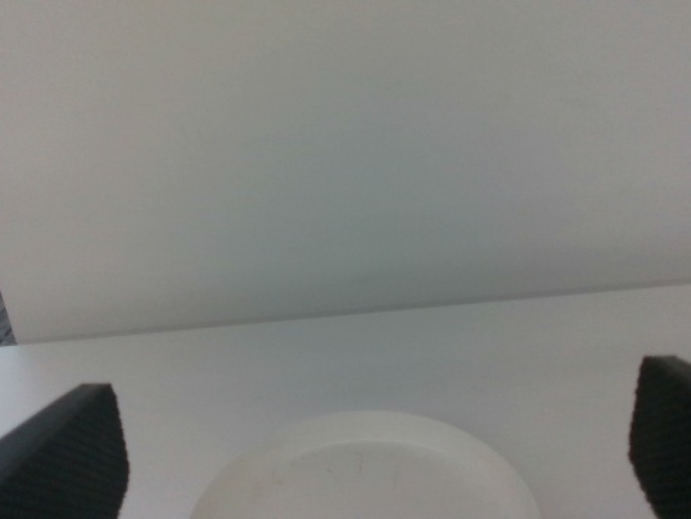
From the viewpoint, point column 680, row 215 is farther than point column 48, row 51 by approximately 4.0 in.
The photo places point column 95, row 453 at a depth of 4.3 in.
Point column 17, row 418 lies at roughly 19.3 in from the camera.
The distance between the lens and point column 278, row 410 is 18.8 in.
